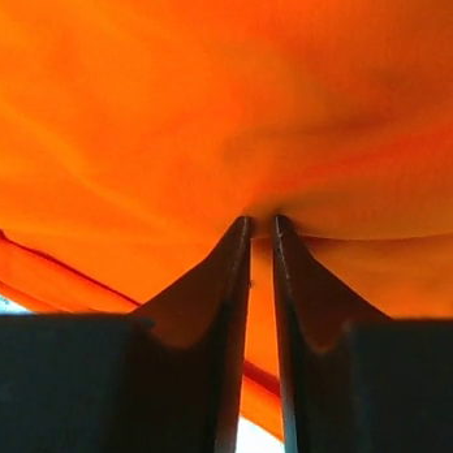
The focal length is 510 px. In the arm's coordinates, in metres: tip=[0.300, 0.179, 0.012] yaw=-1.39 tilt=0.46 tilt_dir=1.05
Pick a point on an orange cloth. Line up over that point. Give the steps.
Orange cloth: pixel (409, 50)
Going straight down, the gripper lands at: (262, 225)
Offset right in the image ≈ 0.034 m
Offset up in the image ≈ 0.059 m
Image right, in the arm's axes = (cos(yaw), sin(yaw)) = (cos(-1.39), sin(-1.39)) = (0.180, -0.984)
Image up, in the arm's axes = (-sin(yaw), cos(yaw)) = (0.984, 0.180)
Move = offset right * image right + offset up * image up = 0.034 * (0.180, -0.984) + 0.059 * (0.984, 0.180) = (0.064, -0.023) m
Goal = tip + move = (0.300, 0.179) + (0.064, -0.023) = (0.364, 0.156) m
Length of the move = sqrt(0.064^2 + (-0.023)^2) = 0.068 m
Lined up already (within 0.02 m)? 0.068 >= 0.02, so no
